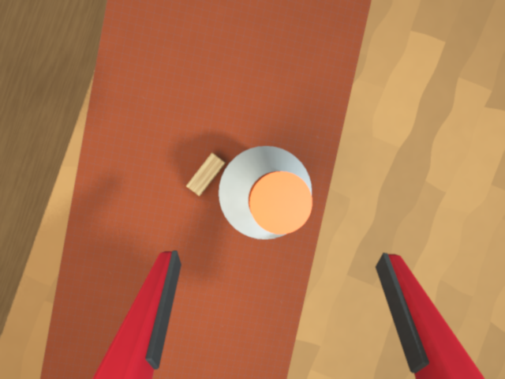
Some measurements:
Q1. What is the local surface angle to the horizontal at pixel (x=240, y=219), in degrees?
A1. 64°

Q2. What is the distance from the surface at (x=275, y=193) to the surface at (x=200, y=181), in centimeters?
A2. 18.0cm

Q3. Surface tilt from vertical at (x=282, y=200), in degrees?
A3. 90°

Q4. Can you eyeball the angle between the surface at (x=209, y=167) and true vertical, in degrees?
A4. 90°

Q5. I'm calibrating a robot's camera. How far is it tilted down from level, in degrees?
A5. 84°

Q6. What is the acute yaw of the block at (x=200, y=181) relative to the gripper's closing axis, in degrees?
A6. 52°

